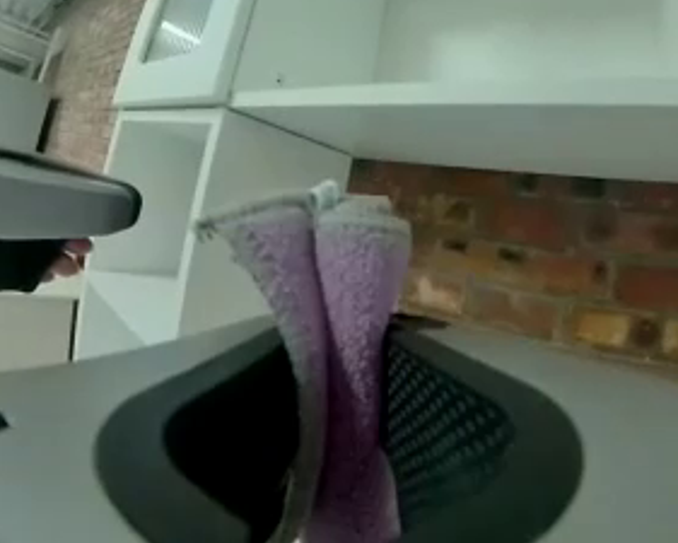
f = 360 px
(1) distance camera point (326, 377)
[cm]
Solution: About 10.8 cm
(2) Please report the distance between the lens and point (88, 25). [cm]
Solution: About 166.4 cm
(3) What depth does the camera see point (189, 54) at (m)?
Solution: About 0.330 m
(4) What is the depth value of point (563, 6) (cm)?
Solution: About 31.9 cm
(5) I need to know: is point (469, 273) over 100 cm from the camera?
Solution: Nope
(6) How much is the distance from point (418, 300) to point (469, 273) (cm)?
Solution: About 8.6 cm
